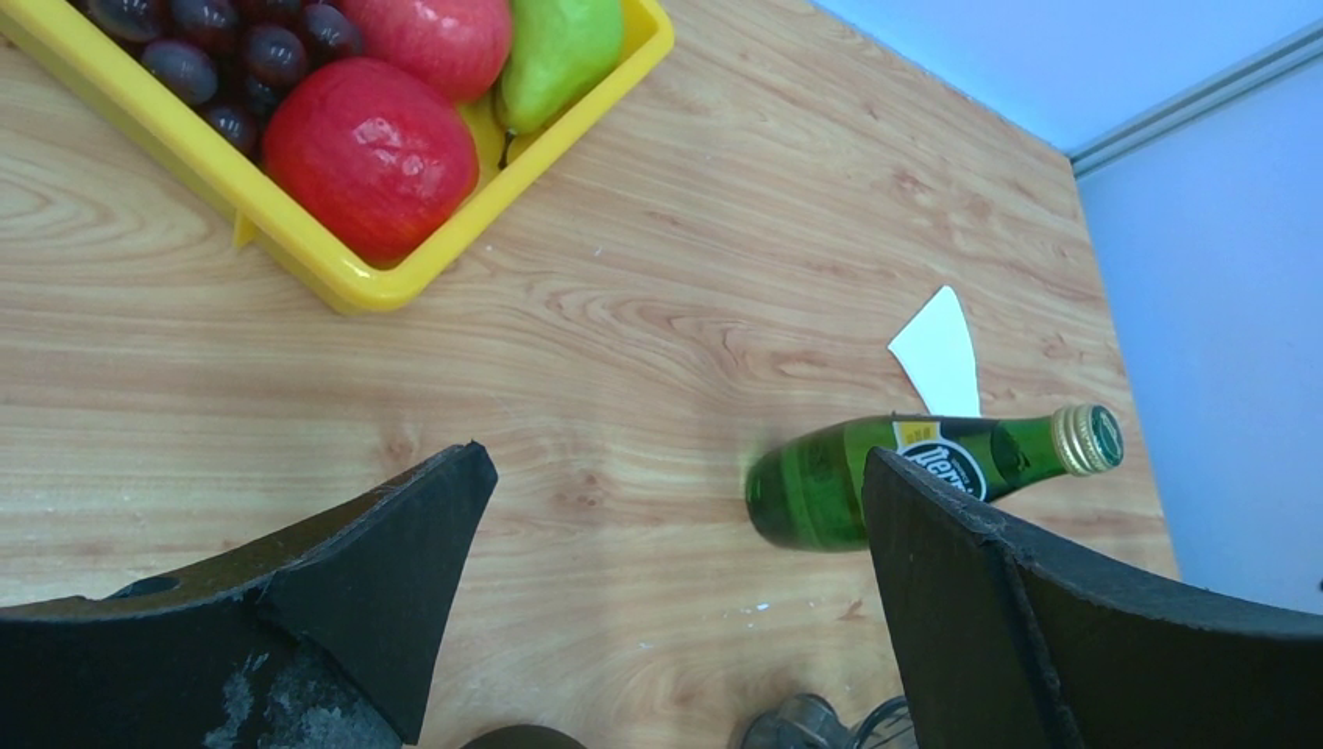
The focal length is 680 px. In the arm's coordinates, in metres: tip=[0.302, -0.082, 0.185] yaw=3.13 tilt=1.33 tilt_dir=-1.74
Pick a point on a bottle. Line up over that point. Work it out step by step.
Bottle: at (994, 456)
Where the gripper would land: (442, 552)
Error right in the picture ≈ 0.189 m
Error up in the picture ≈ 0.039 m
Picture right, in the arm's axes = (cos(yaw), sin(yaw)) = (cos(3.13), sin(3.13)) = (-1.000, 0.012)
Picture up, in the arm's axes = (-sin(yaw), cos(yaw)) = (-0.012, -1.000)
Move = error right * picture right + error up * picture up = 0.189 * (-1.000, 0.012) + 0.039 * (-0.012, -1.000) = (-0.189, -0.037) m
Target = tip + move = (0.302, -0.082) + (-0.189, -0.037) = (0.113, -0.119) m
Length of the move = sqrt((-0.189)^2 + (-0.037)^2) = 0.193 m
Lined up to begin with (within 0.02 m)? 0.193 >= 0.02, so no
